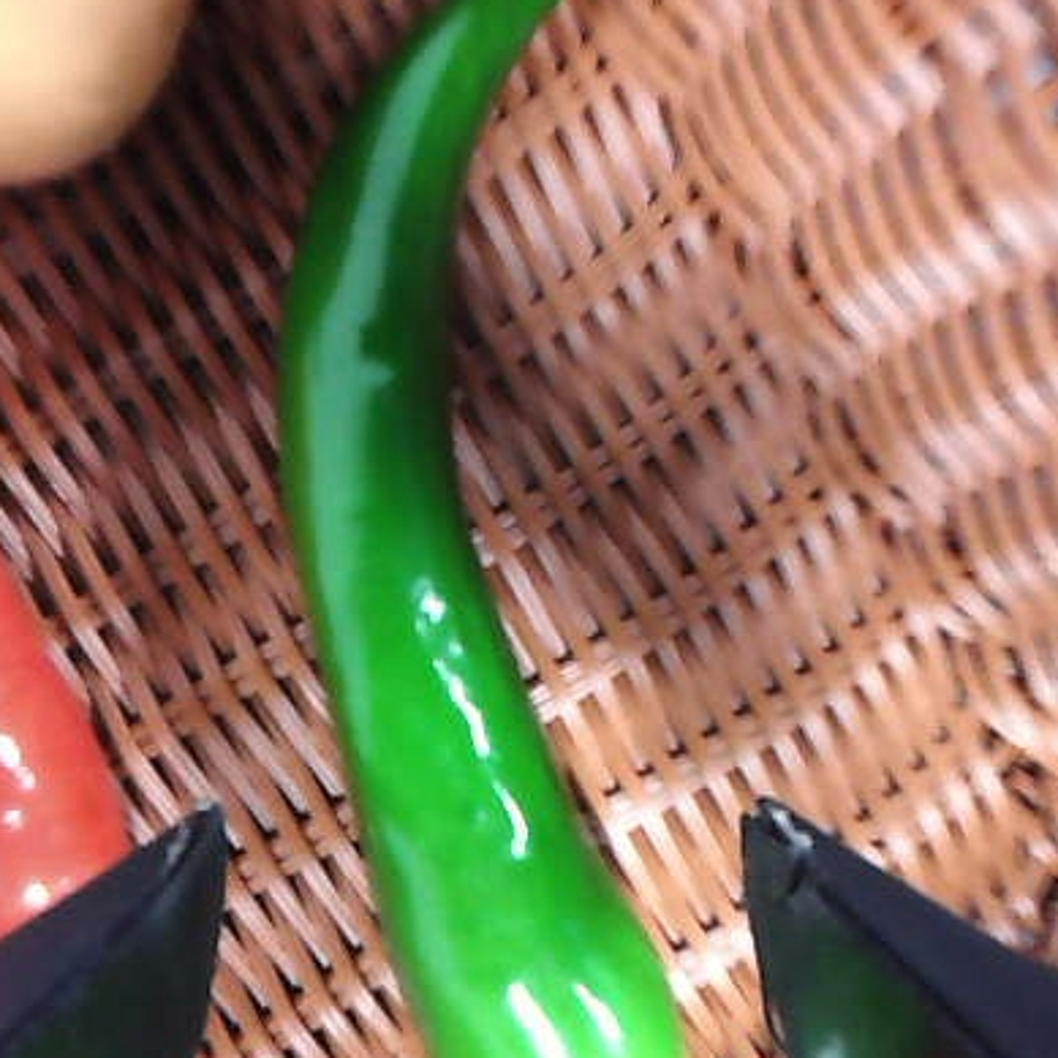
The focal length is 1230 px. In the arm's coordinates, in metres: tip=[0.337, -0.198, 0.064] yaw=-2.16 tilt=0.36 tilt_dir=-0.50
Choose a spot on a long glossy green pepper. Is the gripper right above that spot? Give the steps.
Long glossy green pepper: at (428, 673)
Where the gripper would land: (491, 821)
Error right in the image ≈ -0.007 m
Error up in the image ≈ 0.018 m
Image right, in the arm's axes = (cos(yaw), sin(yaw)) = (cos(-2.16), sin(-2.16)) = (-0.556, -0.831)
Image up, in the arm's axes = (-sin(yaw), cos(yaw)) = (0.831, -0.556)
Move = error right × image right + error up × image up = -0.007 × (-0.556, -0.831) + 0.018 × (0.831, -0.556) = (0.019, -0.004) m
Goal = tip + move = (0.337, -0.198) + (0.019, -0.004) = (0.356, -0.202) m
Distance to move = √(0.019² + (-0.004)²) = 0.019 m
Lined up (within 0.02 m)? 0.019 < 0.02, so yes
